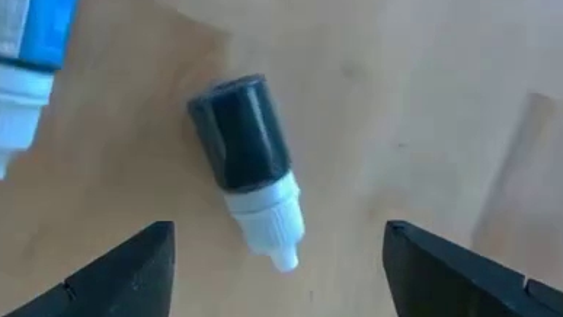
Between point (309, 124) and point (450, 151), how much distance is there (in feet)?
0.145

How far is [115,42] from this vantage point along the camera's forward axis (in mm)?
110

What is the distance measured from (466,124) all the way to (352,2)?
0.049m

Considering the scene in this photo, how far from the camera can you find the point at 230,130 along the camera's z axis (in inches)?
4.12

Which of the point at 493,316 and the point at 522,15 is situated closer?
the point at 493,316

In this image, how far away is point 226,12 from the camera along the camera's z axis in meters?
0.116

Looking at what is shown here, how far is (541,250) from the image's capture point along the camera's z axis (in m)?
0.156

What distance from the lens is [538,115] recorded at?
0.147 meters

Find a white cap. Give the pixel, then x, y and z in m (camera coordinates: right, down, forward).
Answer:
[266,215], at (-0.004, 0.013, 0.110)

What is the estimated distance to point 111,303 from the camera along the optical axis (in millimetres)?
65

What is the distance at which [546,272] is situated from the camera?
15.8cm

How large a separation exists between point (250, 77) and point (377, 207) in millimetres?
53

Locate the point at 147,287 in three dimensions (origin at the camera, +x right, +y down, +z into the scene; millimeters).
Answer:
(-23, 22, 80)

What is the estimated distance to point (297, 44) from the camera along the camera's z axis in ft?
0.402

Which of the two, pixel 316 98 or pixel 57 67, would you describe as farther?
pixel 316 98

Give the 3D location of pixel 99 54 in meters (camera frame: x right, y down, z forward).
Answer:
(-0.043, -0.025, 0.110)

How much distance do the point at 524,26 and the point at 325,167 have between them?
70mm
